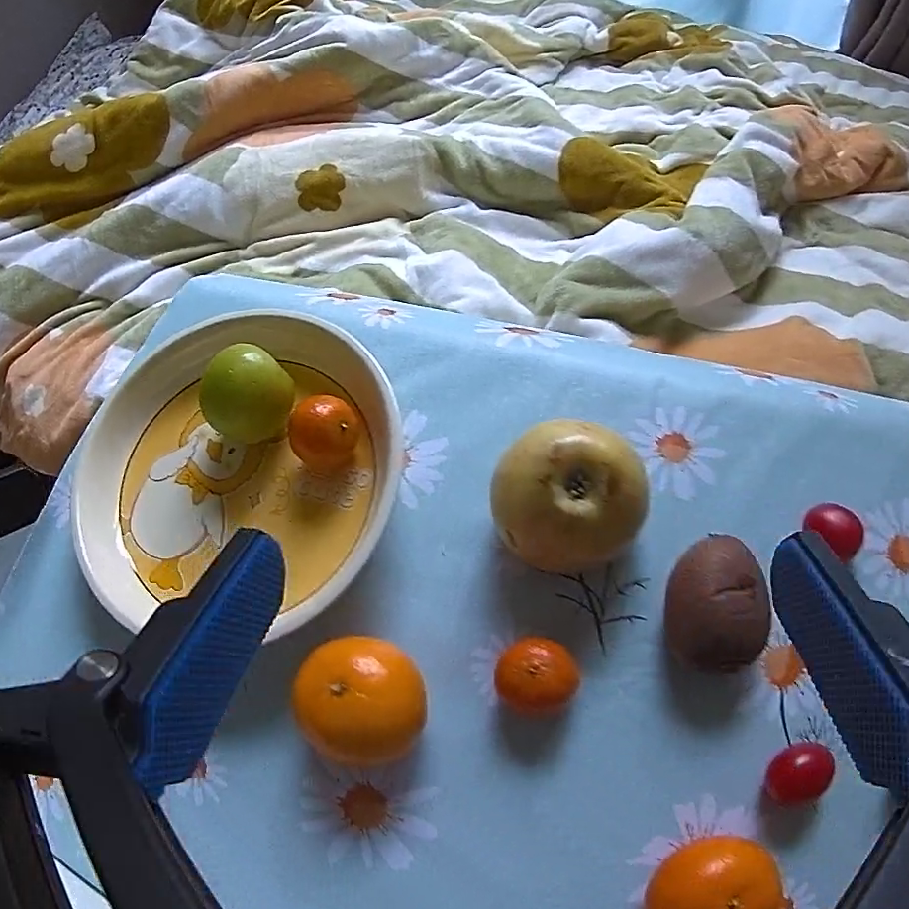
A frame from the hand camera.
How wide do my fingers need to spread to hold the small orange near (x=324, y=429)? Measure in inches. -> 1.5 in
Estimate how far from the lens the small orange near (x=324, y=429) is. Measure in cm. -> 29.0 cm
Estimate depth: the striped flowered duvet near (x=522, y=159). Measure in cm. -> 70.1 cm
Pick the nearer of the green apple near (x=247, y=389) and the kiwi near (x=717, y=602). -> the kiwi
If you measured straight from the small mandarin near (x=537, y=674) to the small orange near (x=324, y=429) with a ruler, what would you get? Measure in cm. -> 15.4 cm
